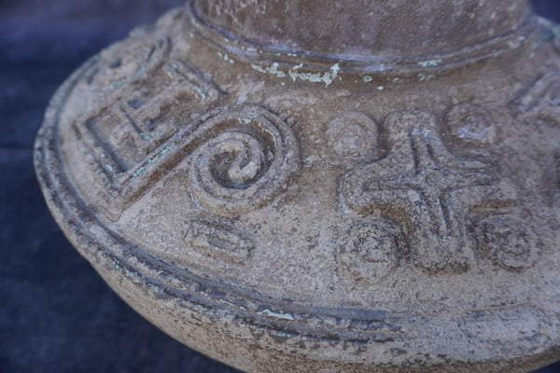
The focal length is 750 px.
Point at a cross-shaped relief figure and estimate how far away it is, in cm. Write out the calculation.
Pixel: (427, 192)
Opposite edges: (385, 155), (476, 239)
Size in the image = sqrt((476 - 385)**2 + (239 - 155)**2) = 124 px
Actual size ~ 5.5 cm
Depth = focal length * actual size / size in the image = 750 * 5.5 / 124 = 33.3 cm
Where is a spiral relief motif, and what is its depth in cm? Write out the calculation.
Pixel: (243, 161)
Opposite edges: (201, 205), (282, 121)
Size in the image = sqrt((282 - 201)**2 + (205 - 121)**2) = 117 px
Actual size ~ 5.4 cm
Depth = focal length * actual size / size in the image = 750 * 5.4 / 117 = 34.6 cm
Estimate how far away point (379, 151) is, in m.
0.347
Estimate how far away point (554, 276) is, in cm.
32.1
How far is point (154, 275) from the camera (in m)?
0.338
